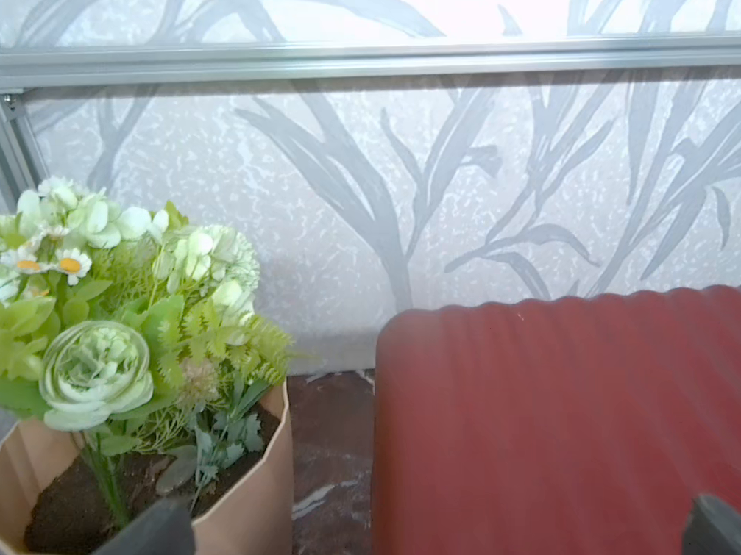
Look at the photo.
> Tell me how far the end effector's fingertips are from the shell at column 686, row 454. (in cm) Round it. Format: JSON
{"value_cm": 22}
